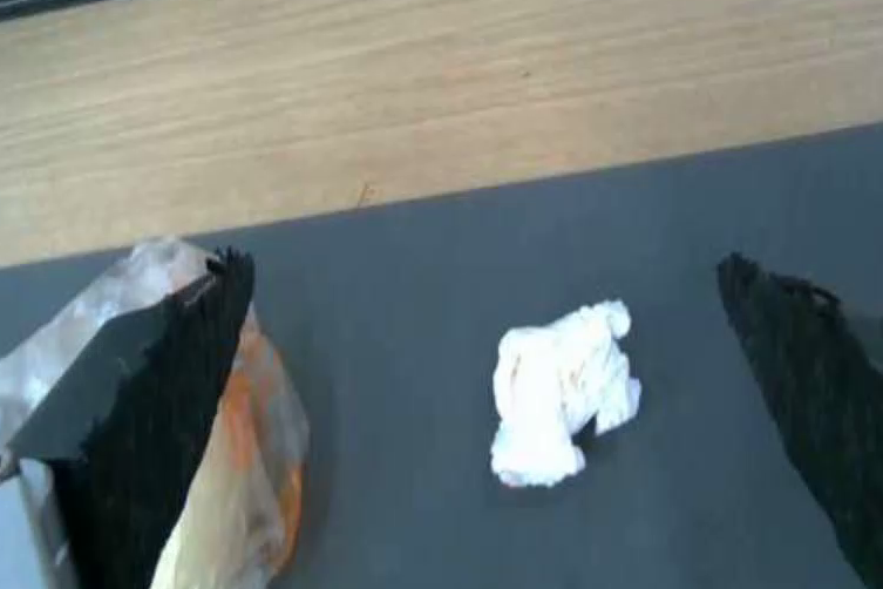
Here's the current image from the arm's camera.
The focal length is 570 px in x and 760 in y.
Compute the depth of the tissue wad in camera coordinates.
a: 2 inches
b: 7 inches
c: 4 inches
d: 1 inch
b
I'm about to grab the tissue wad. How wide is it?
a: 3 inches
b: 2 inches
b
